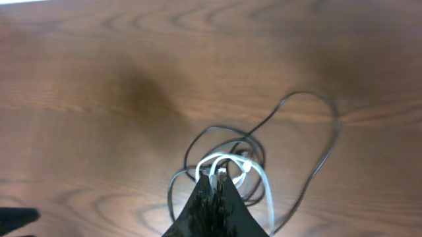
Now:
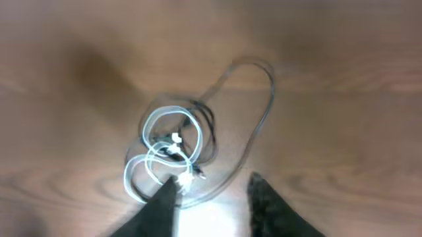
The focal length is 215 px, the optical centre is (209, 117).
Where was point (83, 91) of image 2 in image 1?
[134, 116]
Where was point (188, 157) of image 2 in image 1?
hidden
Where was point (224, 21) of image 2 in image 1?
[280, 49]
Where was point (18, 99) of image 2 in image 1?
[78, 121]
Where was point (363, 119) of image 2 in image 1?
out of view
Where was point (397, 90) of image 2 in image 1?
out of view
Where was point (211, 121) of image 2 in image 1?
[262, 158]
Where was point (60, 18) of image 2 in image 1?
[122, 48]
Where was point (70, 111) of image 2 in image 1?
[121, 135]
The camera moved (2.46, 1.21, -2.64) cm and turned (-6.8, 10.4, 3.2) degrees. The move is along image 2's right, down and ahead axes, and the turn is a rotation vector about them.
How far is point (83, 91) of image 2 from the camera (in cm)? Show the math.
Match in image 1: (134, 116)
Lens distortion: small
Corrected for the turn = (134, 116) rotated by (6.8, -10.4, -3.2) degrees = (85, 95)
Shift in y = 95 − 91 = 4 px, too small to triangulate
Estimated depth ≈ 48.4 cm
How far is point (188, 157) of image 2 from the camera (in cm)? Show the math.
Match in image 1: hidden, so can't triangulate
Estimated depth ≈ 46.3 cm
